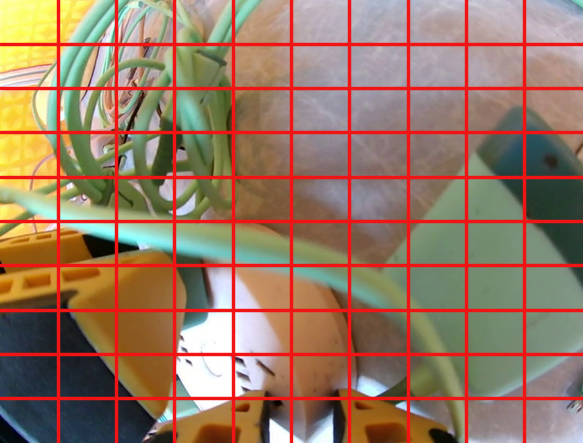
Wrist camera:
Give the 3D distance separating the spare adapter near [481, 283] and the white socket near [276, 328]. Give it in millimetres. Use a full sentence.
Between the spare adapter near [481, 283] and the white socket near [276, 328], the distance is 57 millimeters.
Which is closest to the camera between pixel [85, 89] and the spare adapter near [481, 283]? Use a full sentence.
Of pixel [85, 89] and the spare adapter near [481, 283], the lower depth value goes to the spare adapter near [481, 283].
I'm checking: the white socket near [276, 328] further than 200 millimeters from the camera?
No.
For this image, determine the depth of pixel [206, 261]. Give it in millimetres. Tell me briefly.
Pixel [206, 261] sits 94 millimeters from the camera.
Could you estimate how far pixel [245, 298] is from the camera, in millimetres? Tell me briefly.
The depth of pixel [245, 298] is 86 millimeters.
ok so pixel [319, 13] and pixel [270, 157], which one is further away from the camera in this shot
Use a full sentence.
Between pixel [319, 13] and pixel [270, 157], the object deeper in the scene is pixel [270, 157].
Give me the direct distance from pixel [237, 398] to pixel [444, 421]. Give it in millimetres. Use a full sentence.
The segment joining pixel [237, 398] and pixel [444, 421] has a length of 67 millimeters.
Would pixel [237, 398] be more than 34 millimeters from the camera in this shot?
Yes.
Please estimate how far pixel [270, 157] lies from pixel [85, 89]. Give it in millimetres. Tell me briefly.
The Euclidean distance from pixel [270, 157] to pixel [85, 89] measures 412 millimeters.
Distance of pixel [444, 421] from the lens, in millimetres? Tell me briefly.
The camera is separated from pixel [444, 421] by 74 millimeters.
